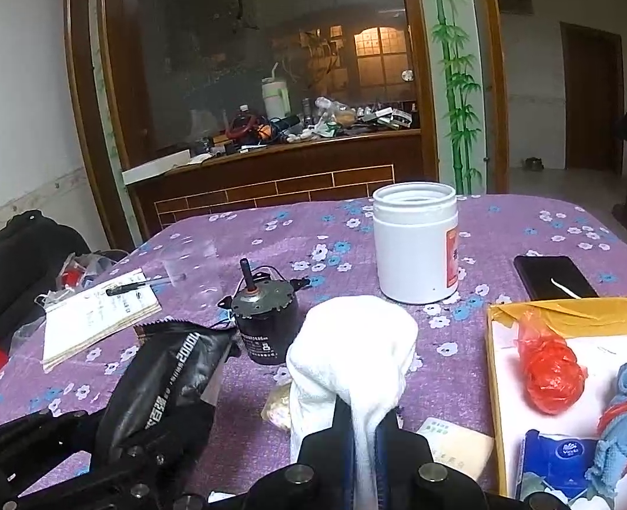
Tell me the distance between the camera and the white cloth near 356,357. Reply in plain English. Estimated at 109 mm.
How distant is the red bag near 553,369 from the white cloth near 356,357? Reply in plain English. Estimated: 158 mm.
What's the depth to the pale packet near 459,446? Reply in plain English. About 168 mm.
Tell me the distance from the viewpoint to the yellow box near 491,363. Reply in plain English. 202 mm from the camera.
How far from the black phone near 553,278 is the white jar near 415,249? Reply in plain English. I'd say 168 mm.
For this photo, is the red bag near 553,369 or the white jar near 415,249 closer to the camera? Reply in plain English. That's the red bag.
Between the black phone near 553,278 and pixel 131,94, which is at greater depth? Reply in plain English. Farther: pixel 131,94
